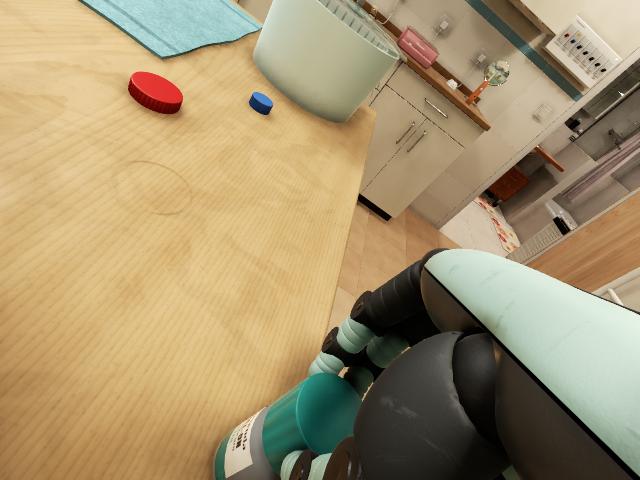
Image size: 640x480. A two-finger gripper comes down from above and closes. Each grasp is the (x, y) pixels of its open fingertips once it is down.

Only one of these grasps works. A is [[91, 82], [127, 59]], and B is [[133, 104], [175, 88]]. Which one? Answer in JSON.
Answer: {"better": "B", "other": "misses"}

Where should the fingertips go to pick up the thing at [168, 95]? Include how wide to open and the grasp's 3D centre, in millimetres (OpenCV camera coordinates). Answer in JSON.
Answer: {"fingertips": [[117, 79], [189, 111]], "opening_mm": 76, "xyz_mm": [-186, -163, 388]}

